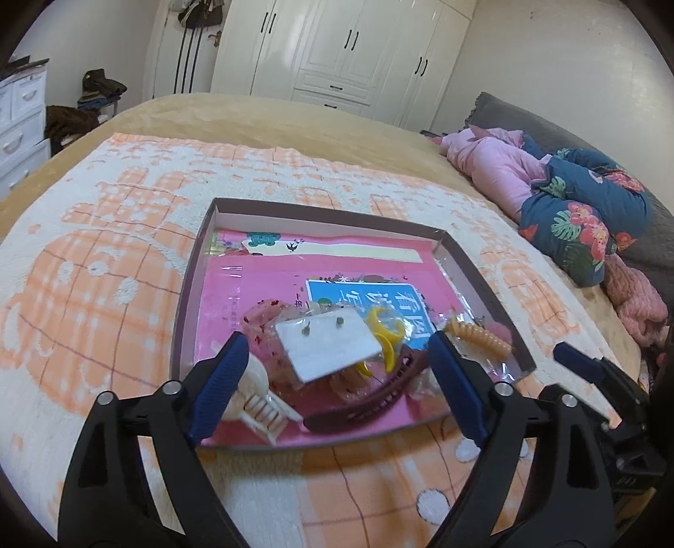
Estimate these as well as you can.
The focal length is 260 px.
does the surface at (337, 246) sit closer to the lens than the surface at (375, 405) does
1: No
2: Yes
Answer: 1
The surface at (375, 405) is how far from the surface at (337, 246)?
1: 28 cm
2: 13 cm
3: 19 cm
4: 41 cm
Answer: 3
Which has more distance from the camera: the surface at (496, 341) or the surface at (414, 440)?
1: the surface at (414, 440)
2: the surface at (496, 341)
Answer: 2
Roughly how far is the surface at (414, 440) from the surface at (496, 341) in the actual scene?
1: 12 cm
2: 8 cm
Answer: 1
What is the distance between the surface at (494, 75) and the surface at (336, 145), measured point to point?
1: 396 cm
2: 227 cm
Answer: 2
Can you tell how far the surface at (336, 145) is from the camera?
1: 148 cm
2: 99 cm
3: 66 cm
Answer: 3
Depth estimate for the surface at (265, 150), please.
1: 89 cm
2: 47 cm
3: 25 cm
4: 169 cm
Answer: 2
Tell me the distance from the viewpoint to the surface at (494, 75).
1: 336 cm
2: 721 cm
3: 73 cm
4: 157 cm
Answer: 4
